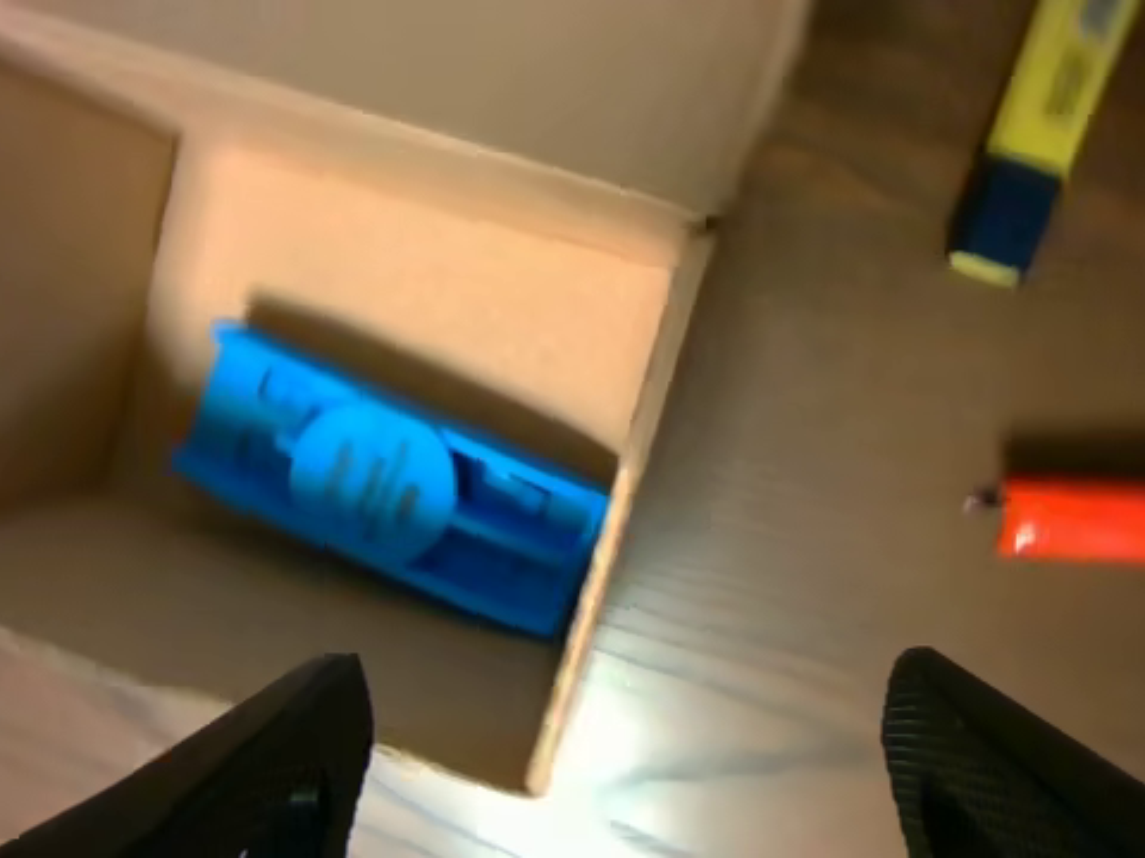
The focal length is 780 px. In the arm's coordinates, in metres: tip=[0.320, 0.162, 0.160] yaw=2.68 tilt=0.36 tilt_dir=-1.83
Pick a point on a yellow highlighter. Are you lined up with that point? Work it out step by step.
Yellow highlighter: pixel (1050, 86)
Where the gripper would land: (663, 491)
Offset right in the picture ≈ 0.114 m
Offset up in the picture ≈ 0.126 m
Picture right, in the arm's axes = (cos(yaw), sin(yaw)) = (cos(2.68), sin(2.68)) = (-0.895, 0.445)
Picture up, in the arm's axes = (-sin(yaw), cos(yaw)) = (-0.445, -0.895)
Move = offset right × picture right + offset up × picture up = 0.114 × (-0.895, 0.445) + 0.126 × (-0.445, -0.895) = (-0.158, -0.062) m
New position = tip + move = (0.320, 0.162) + (-0.158, -0.062) = (0.162, 0.100) m
Distance to move = √((-0.158)² + (-0.062)²) = 0.170 m
Lined up (within 0.02 m)? 0.170 ≥ 0.02, so no
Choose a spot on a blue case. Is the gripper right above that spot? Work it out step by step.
Blue case: pixel (387, 485)
Where the gripper would land: (663, 491)
Offset right in the picture ≈ -0.085 m
Offset up in the picture ≈ 0.006 m
Picture right, in the arm's axes = (cos(yaw), sin(yaw)) = (cos(2.68), sin(2.68)) = (-0.895, 0.445)
Picture up, in the arm's axes = (-sin(yaw), cos(yaw)) = (-0.445, -0.895)
Move = offset right × picture right + offset up × picture up = -0.085 × (-0.895, 0.445) + 0.006 × (-0.445, -0.895) = (0.073, -0.043) m
New position = tip + move = (0.320, 0.162) + (0.073, -0.043) = (0.393, 0.119) m
Distance to move = √(0.073² + (-0.043)²) = 0.085 m
Lined up (within 0.02 m)? 0.085 ≥ 0.02, so no
